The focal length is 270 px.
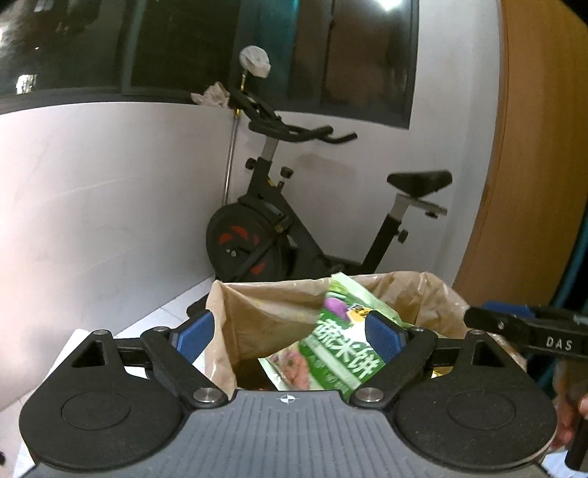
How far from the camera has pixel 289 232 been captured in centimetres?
132.2

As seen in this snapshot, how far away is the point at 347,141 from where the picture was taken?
1.26m

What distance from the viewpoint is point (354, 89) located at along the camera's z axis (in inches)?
53.22

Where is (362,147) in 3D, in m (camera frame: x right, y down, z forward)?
(0.339, -0.476, 1.244)

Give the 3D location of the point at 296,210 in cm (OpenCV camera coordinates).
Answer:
(1.6, -19.5, 150.3)

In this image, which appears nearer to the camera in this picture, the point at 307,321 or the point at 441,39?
the point at 307,321

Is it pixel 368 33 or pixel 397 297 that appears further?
pixel 368 33

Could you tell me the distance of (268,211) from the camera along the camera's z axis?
4.259ft

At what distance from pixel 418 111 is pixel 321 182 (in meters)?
0.64

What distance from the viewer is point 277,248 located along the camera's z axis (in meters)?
1.30

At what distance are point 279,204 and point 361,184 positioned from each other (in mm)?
414

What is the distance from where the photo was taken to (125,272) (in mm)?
982

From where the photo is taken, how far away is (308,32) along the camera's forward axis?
1389 mm

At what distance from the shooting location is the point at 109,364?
0.06m

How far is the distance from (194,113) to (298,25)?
1044 mm

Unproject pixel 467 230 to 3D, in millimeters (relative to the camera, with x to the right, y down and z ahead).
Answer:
(861, -73, 1153)

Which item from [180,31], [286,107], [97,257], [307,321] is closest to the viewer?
[307,321]

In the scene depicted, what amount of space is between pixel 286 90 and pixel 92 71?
1206mm

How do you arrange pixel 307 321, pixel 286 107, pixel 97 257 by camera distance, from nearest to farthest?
1. pixel 307 321
2. pixel 97 257
3. pixel 286 107

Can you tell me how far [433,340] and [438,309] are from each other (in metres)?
0.29

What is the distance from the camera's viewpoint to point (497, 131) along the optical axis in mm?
534

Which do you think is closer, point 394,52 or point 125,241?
point 125,241

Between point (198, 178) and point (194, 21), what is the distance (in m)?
0.97
